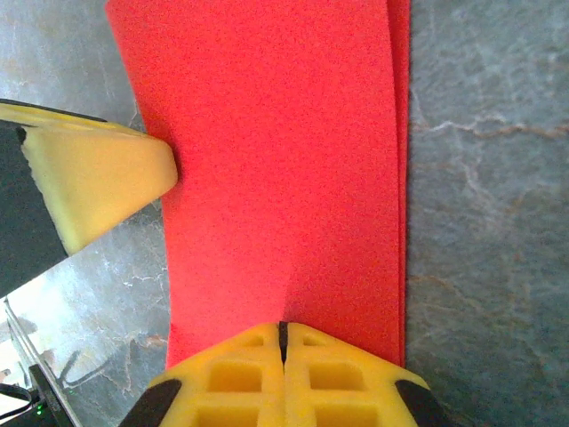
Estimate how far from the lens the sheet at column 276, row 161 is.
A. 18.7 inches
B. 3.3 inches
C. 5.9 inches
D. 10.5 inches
B

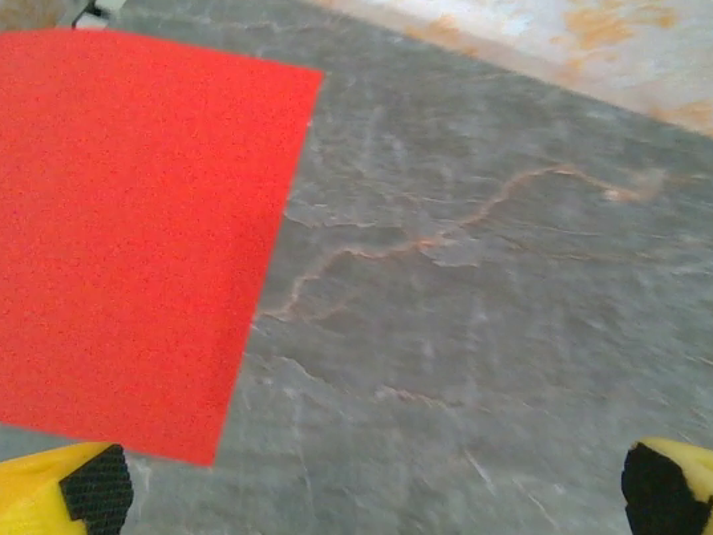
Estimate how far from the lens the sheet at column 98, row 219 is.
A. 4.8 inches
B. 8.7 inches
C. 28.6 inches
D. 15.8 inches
B

